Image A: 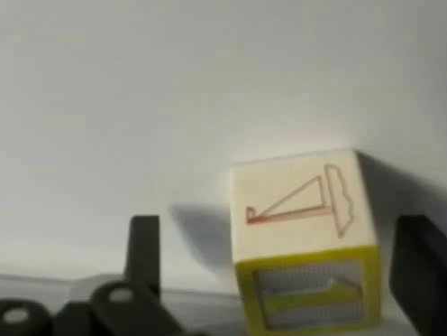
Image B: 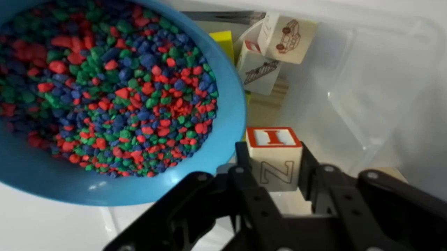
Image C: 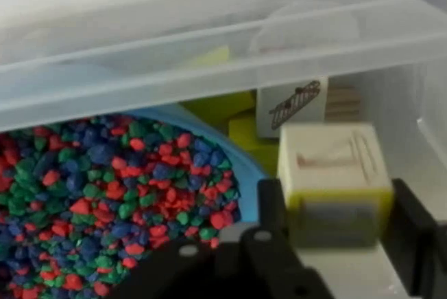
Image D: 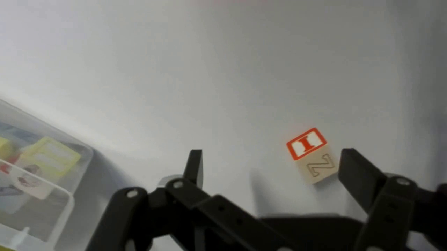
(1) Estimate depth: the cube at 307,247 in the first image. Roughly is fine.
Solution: 0.14 m
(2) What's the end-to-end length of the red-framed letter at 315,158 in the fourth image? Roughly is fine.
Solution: 0.04 m
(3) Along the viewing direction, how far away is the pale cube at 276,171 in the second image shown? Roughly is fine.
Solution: 0.15 m
